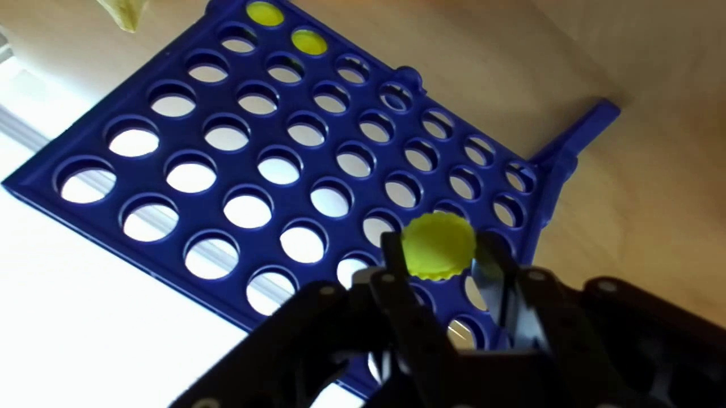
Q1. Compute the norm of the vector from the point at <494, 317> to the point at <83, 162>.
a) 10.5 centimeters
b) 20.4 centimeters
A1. b

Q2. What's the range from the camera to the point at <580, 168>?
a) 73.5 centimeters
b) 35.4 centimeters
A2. b

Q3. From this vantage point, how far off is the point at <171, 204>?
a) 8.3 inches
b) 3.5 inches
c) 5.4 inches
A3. a

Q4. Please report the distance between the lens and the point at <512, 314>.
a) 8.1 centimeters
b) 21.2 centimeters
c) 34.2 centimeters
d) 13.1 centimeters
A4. d

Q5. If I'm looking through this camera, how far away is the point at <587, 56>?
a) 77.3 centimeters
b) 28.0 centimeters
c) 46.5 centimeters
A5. b

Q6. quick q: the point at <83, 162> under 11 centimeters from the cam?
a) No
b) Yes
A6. a

